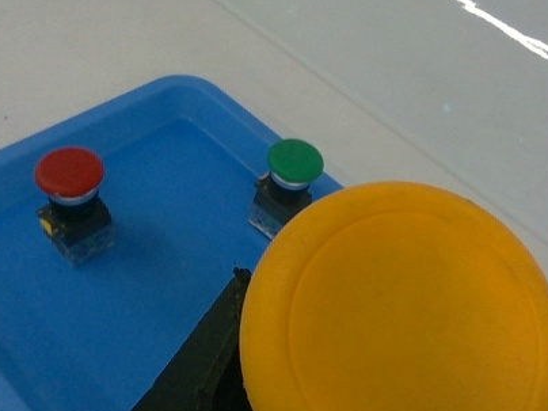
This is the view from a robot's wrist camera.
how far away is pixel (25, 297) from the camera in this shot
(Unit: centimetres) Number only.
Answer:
34.1
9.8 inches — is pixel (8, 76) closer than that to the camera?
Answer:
no
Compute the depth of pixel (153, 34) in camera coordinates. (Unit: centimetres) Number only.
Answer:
54.4
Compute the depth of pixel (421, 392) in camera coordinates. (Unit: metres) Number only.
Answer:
0.065
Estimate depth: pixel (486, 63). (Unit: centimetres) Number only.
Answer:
47.3
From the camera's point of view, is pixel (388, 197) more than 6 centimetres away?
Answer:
yes
